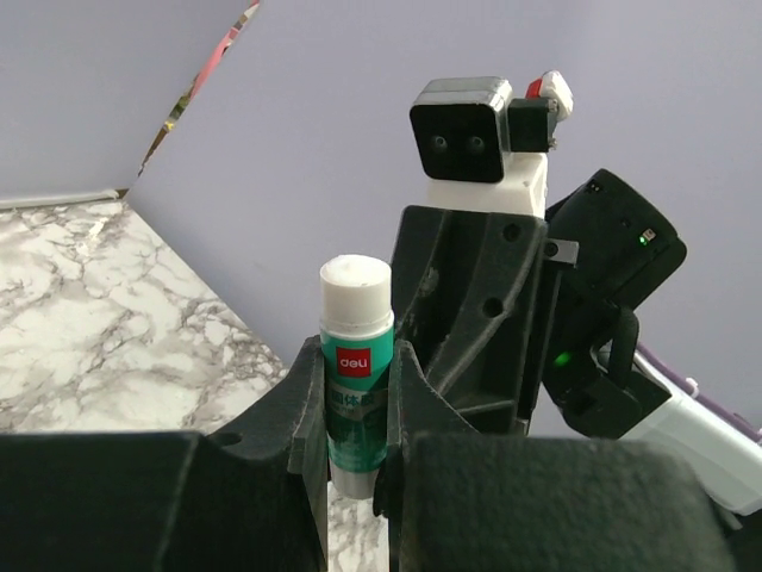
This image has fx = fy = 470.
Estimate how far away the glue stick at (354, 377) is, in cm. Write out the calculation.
Real size ≈ 1.4 cm
Edges: (326, 377), (387, 377)
Apparent size = 387 - 326 = 61 px
Distance = focal length × real size / apparent size = 470 × 1.4 / 61 = 10.8 cm
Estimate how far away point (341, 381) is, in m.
0.107
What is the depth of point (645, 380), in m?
0.293
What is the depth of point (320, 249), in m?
0.774
